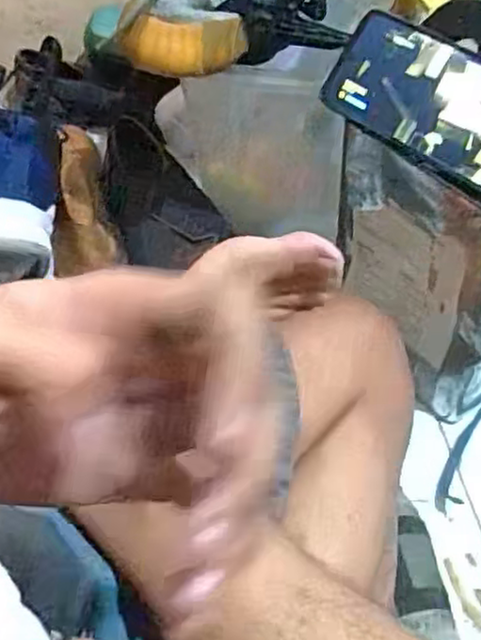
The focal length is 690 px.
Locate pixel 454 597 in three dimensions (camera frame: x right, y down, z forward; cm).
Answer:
(15.1, 19.5, 50.1)

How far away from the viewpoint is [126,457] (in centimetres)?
23.0

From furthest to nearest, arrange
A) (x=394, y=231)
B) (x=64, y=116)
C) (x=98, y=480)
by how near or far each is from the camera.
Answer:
(x=64, y=116)
(x=394, y=231)
(x=98, y=480)

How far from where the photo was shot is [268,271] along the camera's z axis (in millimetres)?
460

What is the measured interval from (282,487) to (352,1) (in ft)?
1.514

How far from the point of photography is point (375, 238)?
21.96 inches

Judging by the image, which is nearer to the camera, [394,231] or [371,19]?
[371,19]

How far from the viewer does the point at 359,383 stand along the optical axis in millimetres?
479

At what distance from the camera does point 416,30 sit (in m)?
0.457

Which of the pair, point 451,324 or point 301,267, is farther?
point 451,324

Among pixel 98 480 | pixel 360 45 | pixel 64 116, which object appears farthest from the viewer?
pixel 64 116

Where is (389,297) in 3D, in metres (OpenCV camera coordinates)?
(0.126, -0.019, 0.582)

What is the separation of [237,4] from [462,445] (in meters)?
0.400

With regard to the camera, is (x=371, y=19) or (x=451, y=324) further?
(x=451, y=324)

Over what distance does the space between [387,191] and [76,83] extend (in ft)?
1.648

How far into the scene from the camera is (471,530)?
0.534 m

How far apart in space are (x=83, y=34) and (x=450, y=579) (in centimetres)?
72.7

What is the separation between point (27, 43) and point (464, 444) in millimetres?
702

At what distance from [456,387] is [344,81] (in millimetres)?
268

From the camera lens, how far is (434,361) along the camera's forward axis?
22.17 inches

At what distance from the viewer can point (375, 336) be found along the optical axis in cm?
50.1

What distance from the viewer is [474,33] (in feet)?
1.482

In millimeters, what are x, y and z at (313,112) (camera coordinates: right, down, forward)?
(73, -208, 675)
